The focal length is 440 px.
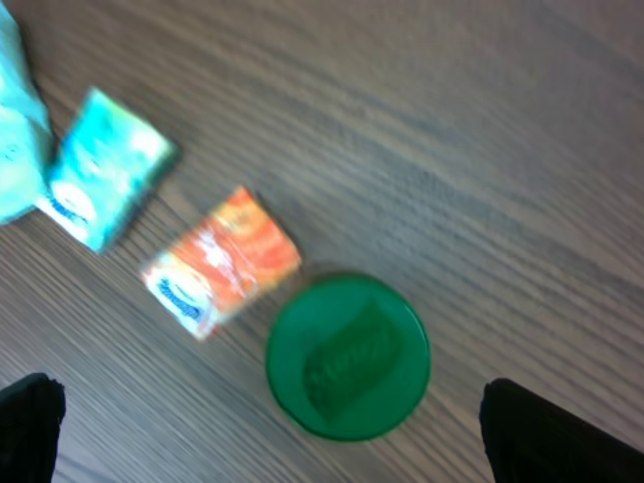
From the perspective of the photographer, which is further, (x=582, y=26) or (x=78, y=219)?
(x=582, y=26)

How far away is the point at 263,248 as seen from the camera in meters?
0.227

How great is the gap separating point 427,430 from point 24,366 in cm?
24.3

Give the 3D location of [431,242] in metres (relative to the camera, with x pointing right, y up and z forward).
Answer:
(0.062, 0.000, 0.256)

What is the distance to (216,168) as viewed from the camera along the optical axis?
25.2cm

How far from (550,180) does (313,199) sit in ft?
0.442

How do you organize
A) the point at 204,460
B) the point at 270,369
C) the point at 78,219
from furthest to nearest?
the point at 204,460 → the point at 78,219 → the point at 270,369

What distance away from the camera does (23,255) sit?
0.248 metres

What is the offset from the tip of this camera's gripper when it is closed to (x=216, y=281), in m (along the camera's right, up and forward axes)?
(-0.046, 0.014, 0.128)

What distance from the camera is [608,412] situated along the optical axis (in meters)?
0.260

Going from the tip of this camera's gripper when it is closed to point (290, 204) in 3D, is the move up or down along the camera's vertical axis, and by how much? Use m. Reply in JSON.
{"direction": "up", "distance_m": 0.056}

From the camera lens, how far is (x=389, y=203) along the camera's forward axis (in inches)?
10.06

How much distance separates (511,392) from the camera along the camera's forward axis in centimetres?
8.9

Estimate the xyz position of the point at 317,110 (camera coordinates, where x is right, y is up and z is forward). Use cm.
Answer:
(-0.3, 7.6, 25.4)

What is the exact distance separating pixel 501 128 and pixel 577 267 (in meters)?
0.090

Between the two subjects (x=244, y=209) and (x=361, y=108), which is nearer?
(x=244, y=209)

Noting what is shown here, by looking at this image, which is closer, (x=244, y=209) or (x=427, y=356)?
(x=427, y=356)

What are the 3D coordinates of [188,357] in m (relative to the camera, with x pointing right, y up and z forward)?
(-0.079, -0.069, 0.252)

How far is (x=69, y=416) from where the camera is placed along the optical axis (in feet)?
0.818

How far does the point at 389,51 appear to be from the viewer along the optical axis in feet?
0.838

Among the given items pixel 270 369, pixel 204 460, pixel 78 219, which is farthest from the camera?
pixel 204 460

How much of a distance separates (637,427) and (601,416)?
0.79 inches

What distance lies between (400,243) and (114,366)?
7.26 inches

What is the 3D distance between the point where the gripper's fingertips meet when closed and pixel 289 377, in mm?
78

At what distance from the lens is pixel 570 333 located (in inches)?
10.19

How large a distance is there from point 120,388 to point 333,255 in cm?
15.0

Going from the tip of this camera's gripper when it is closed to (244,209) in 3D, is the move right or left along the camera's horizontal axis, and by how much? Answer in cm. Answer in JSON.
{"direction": "left", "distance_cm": 3.1}
